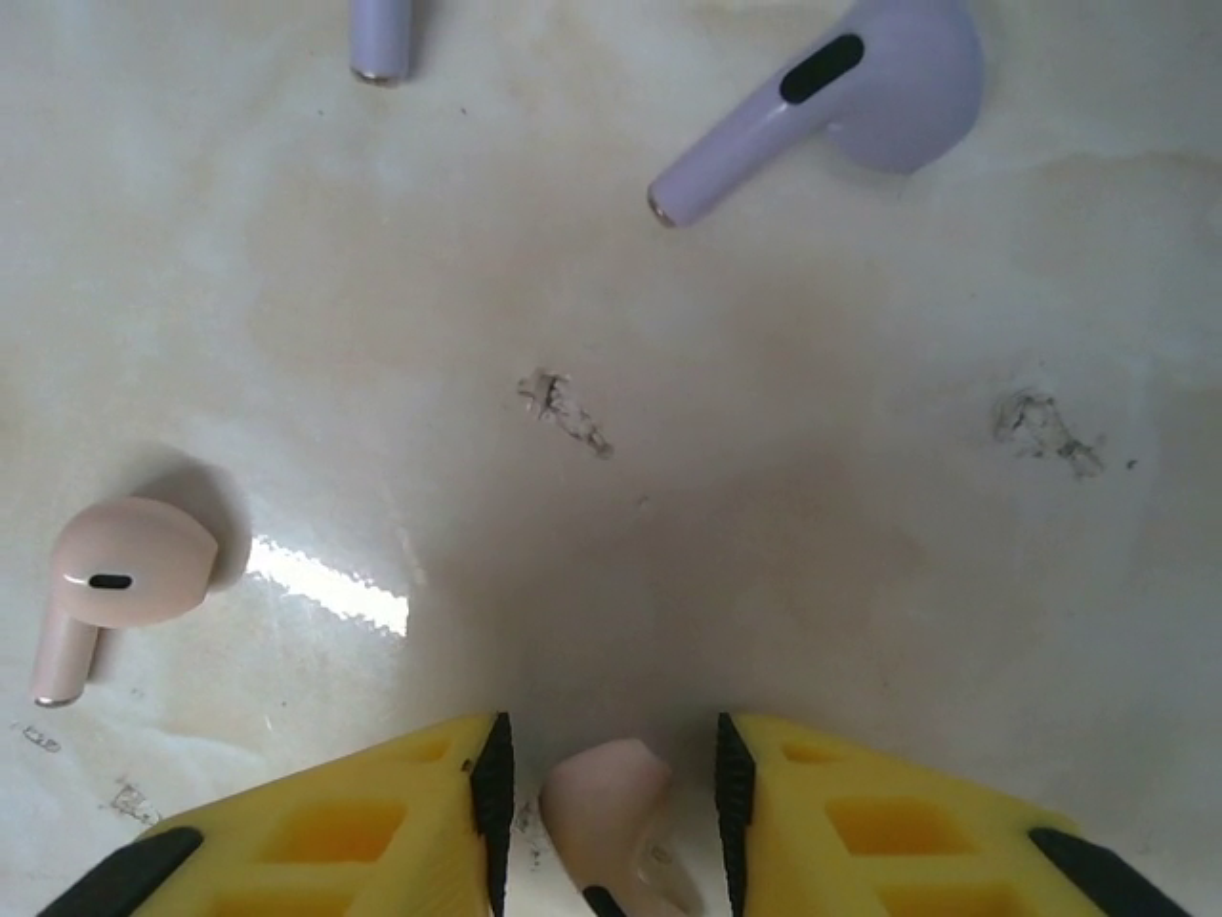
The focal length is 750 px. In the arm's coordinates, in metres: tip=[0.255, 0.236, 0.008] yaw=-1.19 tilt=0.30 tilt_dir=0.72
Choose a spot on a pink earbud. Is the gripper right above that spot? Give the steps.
Pink earbud: at (611, 812)
Where the gripper would land: (616, 750)
Gap right in the picture ~ 0.000 m
Gap up in the picture ~ -0.005 m
Picture right, in the arm's axes = (cos(yaw), sin(yaw)) = (cos(-1.19), sin(-1.19)) = (0.372, -0.928)
Picture up, in the arm's axes = (-sin(yaw), cos(yaw)) = (0.928, 0.372)
Move = gap right * picture right + gap up * picture up = 0.000 * (0.372, -0.928) + (-0.005) * (0.928, 0.372) = (-0.005, -0.002) m
Goal = tip + move = (0.255, 0.236) + (-0.005, -0.002) = (0.250, 0.234) m
Length of the move = sqrt((-0.005)**2 + (-0.002)**2) = 0.005 m
Lined up (within 0.02 m)? 0.005 < 0.02, so yes
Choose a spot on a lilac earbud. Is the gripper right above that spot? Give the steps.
Lilac earbud: at (860, 88)
Where the gripper would land: (616, 750)
Gap right in the picture ~ 0.024 m
Gap up in the picture ~ 0.072 m
Picture right, in the arm's axes = (cos(yaw), sin(yaw)) = (cos(-1.19), sin(-1.19)) = (0.372, -0.928)
Picture up, in the arm's axes = (-sin(yaw), cos(yaw)) = (0.928, 0.372)
Move = gap right * picture right + gap up * picture up = 0.024 * (0.372, -0.928) + 0.072 * (0.928, 0.372) = (0.076, 0.005) m
Goal = tip + move = (0.255, 0.236) + (0.076, 0.005) = (0.331, 0.241) m
Length of the move = sqrt(0.076**2 + 0.005**2) = 0.076 m
Lined up (within 0.02 m)? 0.076 >= 0.02, so no
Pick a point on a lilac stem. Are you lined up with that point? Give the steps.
Lilac stem: at (382, 39)
Where the gripper would land: (616, 750)
Gap right in the picture ~ -0.022 m
Gap up in the picture ~ 0.081 m
Picture right, in the arm's axes = (cos(yaw), sin(yaw)) = (cos(-1.19), sin(-1.19)) = (0.372, -0.928)
Picture up, in the arm's axes = (-sin(yaw), cos(yaw)) = (0.928, 0.372)
Move = gap right * picture right + gap up * picture up = -0.022 * (0.372, -0.928) + 0.081 * (0.928, 0.372) = (0.067, 0.051) m
Goal = tip + move = (0.255, 0.236) + (0.067, 0.051) = (0.322, 0.287) m
Length of the move = sqrt(0.067**2 + 0.051**2) = 0.084 m
Lined up (within 0.02 m)? 0.084 >= 0.02, so no
